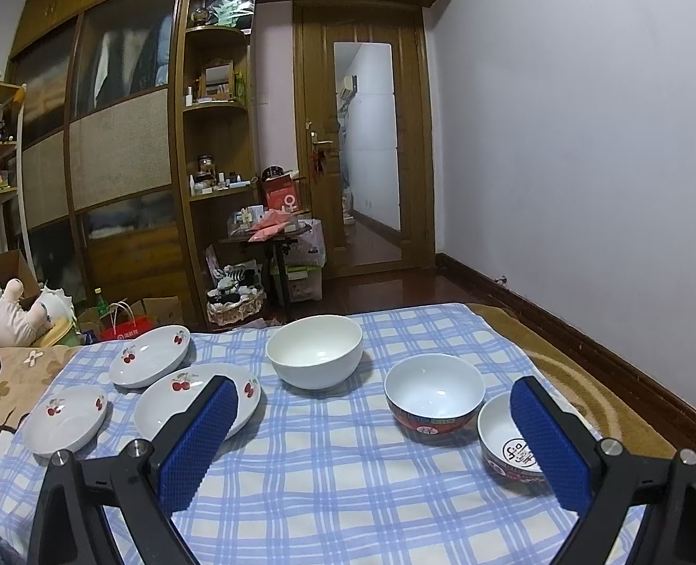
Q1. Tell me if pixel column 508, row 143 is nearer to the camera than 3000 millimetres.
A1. yep

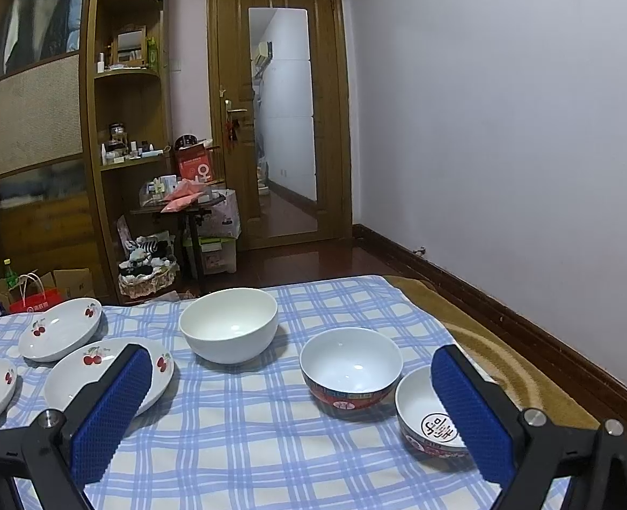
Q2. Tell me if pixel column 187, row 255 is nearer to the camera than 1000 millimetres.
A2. nope

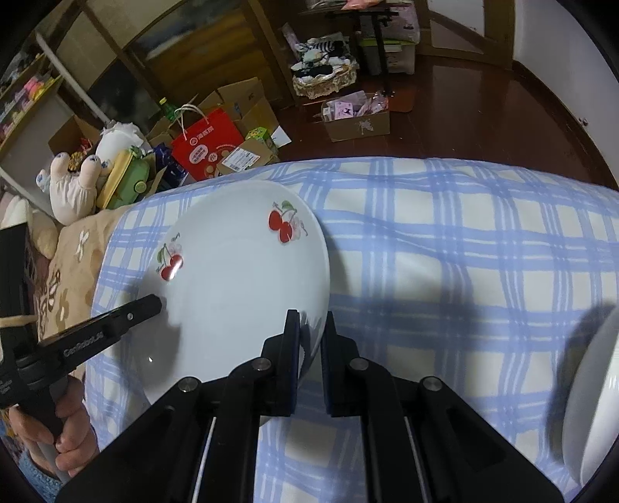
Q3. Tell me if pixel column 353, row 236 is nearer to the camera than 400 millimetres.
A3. yep

